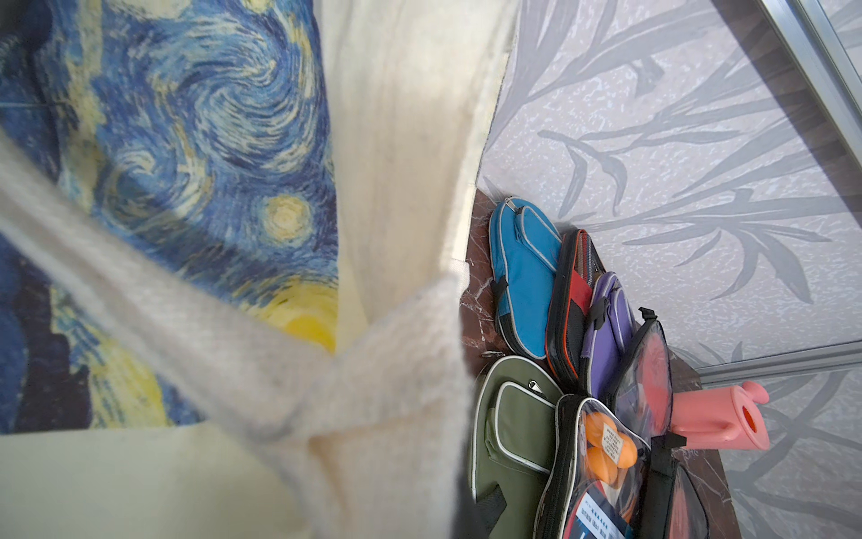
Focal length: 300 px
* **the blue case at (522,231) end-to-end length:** 23.7 centimeters.
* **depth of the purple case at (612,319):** 51.8 centimeters.
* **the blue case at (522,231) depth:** 47.9 centimeters.
